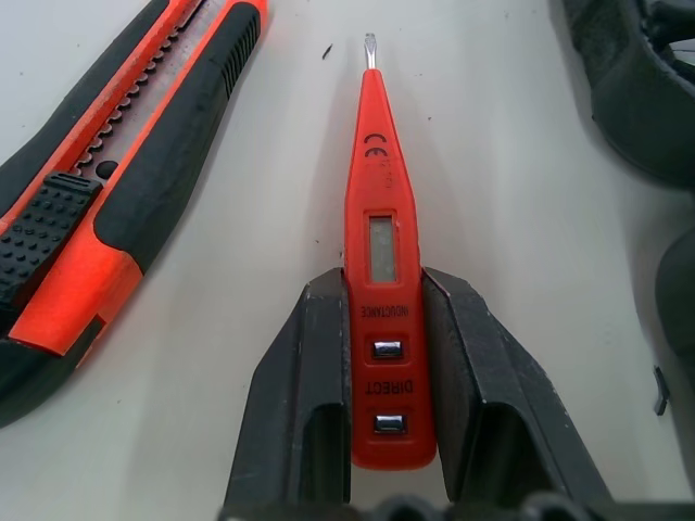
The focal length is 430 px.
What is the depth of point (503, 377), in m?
0.063
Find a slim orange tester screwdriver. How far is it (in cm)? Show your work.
Pixel: (383, 272)
Opposite edges: (346, 253), (417, 250)
Apparent size = sqrt((417 - 346)**2 + (253 - 250)**2) = 71 px
Physical size ~ 1.5 cm
Distance = focal length * physical size / apparent size = 430 * 1.5 / 71 = 9.1 cm
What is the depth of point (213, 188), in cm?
11.2
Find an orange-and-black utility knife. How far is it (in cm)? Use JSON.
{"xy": [109, 207], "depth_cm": 9.3}
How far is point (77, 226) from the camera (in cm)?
9.1
